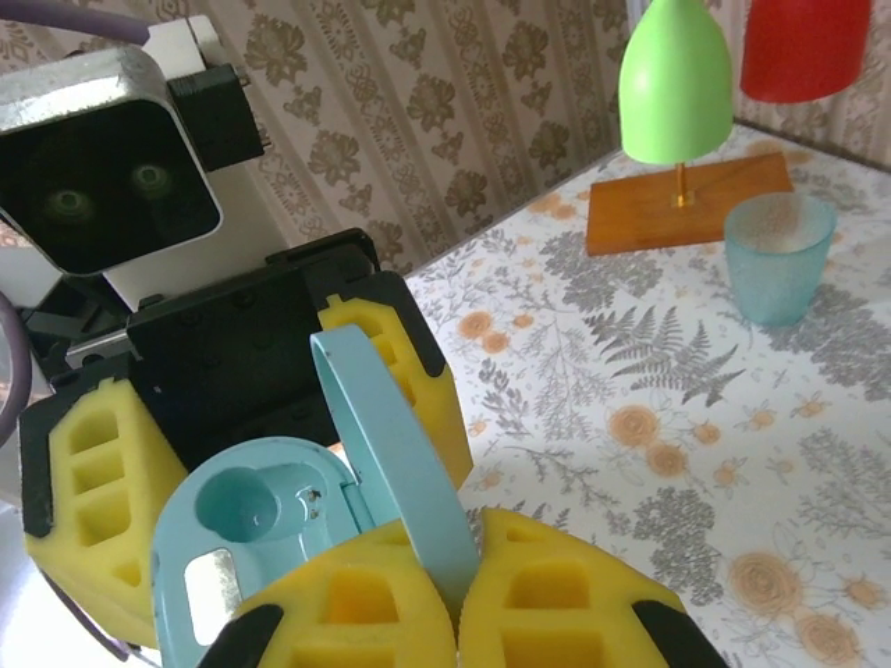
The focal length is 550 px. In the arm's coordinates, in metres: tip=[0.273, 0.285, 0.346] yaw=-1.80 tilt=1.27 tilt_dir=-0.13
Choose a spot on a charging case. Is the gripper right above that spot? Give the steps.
Charging case: pixel (265, 490)
Spot straight below the gripper: (456, 540)
Offset right in the image ~ -0.040 m
Offset up in the image ~ 0.016 m
Image right, in the arm's axes = (cos(yaw), sin(yaw)) = (cos(-1.80), sin(-1.80)) = (-0.227, -0.974)
Image up, in the arm's axes = (-sin(yaw), cos(yaw)) = (0.974, -0.227)
Move = offset right * image right + offset up * image up = -0.040 * (-0.227, -0.974) + 0.016 * (0.974, -0.227) = (0.025, 0.035) m
Target = tip + move = (0.273, 0.285) + (0.025, 0.035) = (0.298, 0.320) m
Length of the move = sqrt(0.025**2 + 0.035**2) = 0.043 m
Lined up (within 0.02 m)? 0.043 >= 0.02, so no
